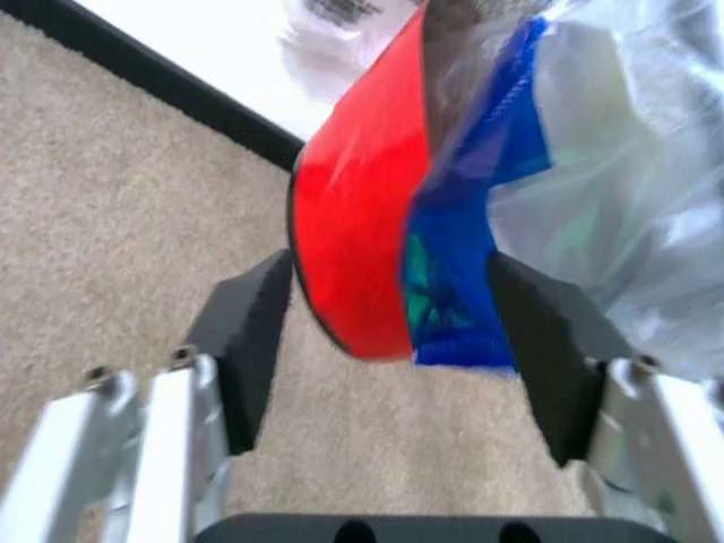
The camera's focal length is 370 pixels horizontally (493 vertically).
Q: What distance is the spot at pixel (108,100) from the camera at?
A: Approximately 18 inches
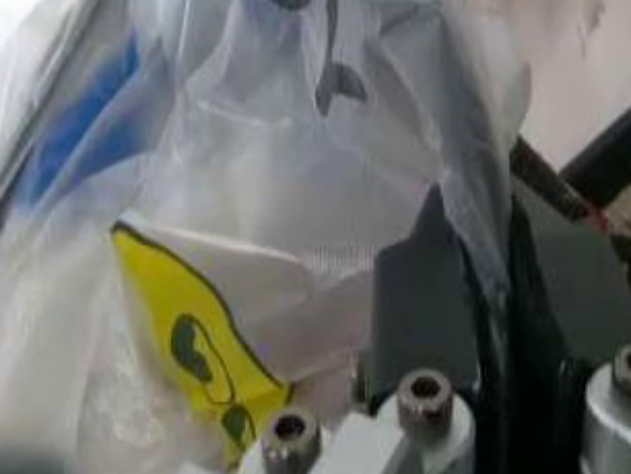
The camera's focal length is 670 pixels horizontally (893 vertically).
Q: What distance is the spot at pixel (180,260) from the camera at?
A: Approximately 6 inches
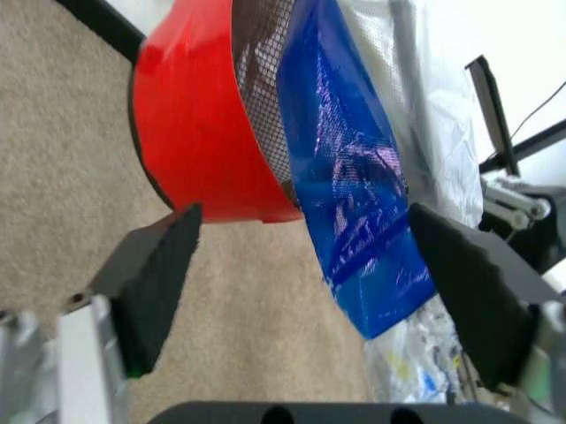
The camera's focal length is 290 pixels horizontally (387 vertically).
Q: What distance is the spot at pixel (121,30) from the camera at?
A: Approximately 19 inches
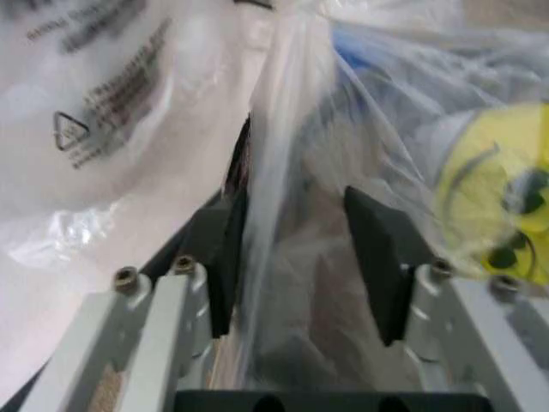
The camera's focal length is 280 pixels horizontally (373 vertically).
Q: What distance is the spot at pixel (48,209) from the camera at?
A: Approximately 7 inches
